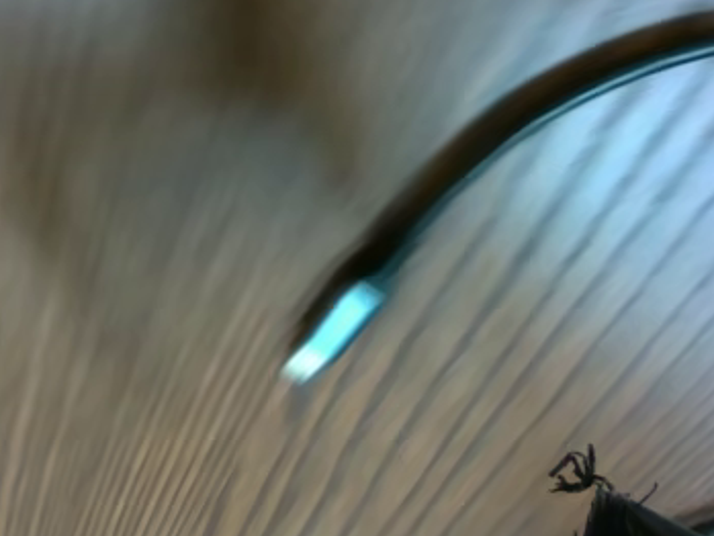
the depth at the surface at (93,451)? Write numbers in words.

seventeen centimetres

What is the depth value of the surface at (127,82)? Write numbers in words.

twelve centimetres

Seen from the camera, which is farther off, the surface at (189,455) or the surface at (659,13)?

the surface at (189,455)

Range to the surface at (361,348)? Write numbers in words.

sixteen centimetres

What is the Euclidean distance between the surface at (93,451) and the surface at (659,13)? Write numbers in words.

sixteen centimetres

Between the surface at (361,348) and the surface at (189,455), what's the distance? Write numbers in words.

six centimetres

